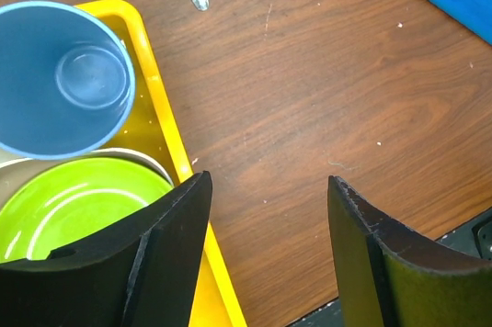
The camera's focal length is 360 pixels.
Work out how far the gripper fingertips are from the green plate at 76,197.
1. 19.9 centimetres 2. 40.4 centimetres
1. 19.9 centimetres
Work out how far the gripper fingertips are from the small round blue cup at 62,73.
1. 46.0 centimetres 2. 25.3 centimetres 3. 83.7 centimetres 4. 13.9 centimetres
2. 25.3 centimetres
